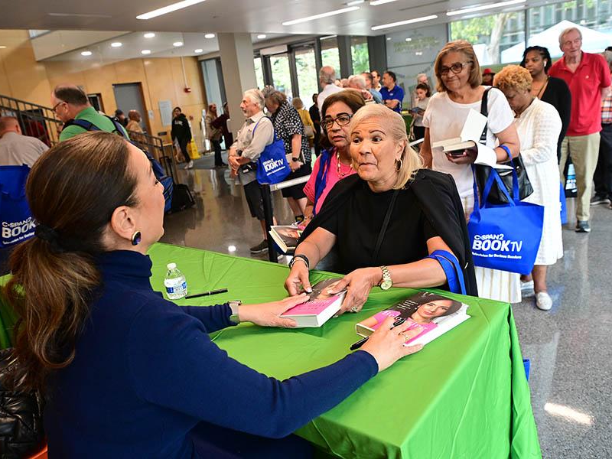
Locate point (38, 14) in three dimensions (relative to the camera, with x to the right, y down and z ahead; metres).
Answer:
(-3.50, -2.82, 5.86)

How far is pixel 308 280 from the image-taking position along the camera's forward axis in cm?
165

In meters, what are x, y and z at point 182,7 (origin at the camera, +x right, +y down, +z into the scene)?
(-1.80, -3.24, 6.58)

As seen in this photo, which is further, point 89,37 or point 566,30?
point 89,37

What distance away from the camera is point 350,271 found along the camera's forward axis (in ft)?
6.32

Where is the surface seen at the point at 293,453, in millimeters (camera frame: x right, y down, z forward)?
(-33, 585, 1185)

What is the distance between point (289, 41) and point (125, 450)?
1492 cm

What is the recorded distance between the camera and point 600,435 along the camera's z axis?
1.89 meters

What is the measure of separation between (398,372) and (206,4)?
22.0 feet

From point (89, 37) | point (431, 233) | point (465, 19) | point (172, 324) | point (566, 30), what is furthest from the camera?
point (465, 19)

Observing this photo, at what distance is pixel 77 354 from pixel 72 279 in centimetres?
15

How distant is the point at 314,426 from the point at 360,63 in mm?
14806

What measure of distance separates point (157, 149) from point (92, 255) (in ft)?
36.0

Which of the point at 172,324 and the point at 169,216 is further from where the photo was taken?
the point at 169,216

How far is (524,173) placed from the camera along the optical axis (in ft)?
8.20

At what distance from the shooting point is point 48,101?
1199 cm

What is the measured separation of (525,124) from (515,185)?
70 cm

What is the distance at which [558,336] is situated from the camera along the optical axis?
104 inches

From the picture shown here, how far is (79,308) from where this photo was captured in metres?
0.88

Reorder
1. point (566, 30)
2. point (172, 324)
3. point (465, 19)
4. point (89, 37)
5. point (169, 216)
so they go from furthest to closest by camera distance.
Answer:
1. point (465, 19)
2. point (89, 37)
3. point (169, 216)
4. point (566, 30)
5. point (172, 324)

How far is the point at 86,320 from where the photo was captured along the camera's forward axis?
0.88m

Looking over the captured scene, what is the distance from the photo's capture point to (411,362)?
1.12 meters

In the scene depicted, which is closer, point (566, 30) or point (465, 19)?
point (566, 30)
